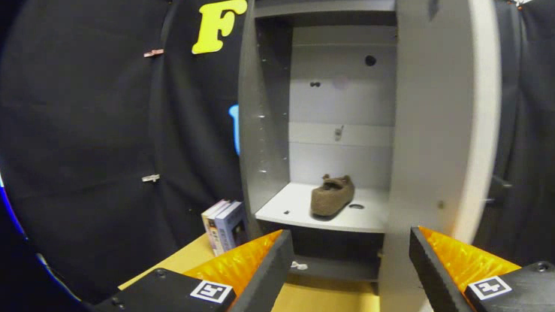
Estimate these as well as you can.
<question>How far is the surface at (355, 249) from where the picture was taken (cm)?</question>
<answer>~68.3 centimeters</answer>
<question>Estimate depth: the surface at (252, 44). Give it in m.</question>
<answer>~0.533 meters</answer>
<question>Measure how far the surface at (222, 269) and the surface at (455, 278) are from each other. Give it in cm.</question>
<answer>~10.6 centimeters</answer>
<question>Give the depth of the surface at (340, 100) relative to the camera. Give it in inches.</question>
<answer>~28.8 inches</answer>
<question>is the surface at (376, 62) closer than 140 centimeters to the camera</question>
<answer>Yes</answer>
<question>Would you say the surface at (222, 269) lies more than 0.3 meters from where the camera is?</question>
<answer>No</answer>
